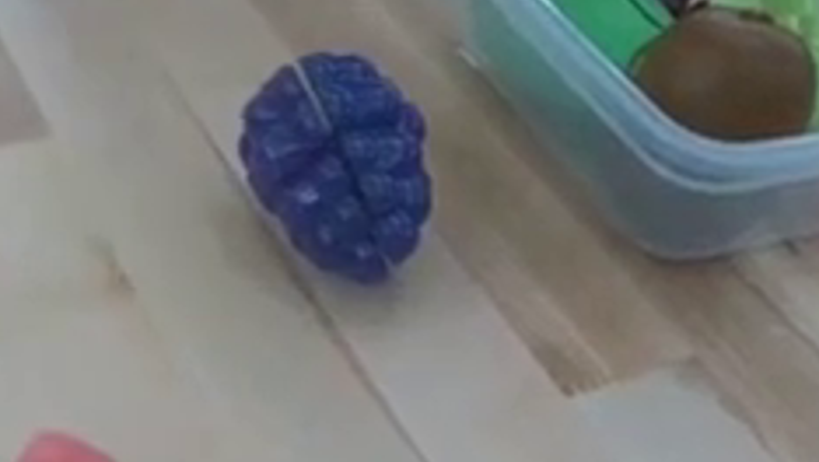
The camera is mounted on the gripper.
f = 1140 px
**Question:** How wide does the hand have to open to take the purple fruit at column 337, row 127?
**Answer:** 2.3 in.

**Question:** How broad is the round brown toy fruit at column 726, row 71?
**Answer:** 1.8 in.

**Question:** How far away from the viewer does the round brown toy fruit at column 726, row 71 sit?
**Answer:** 11.7 in.

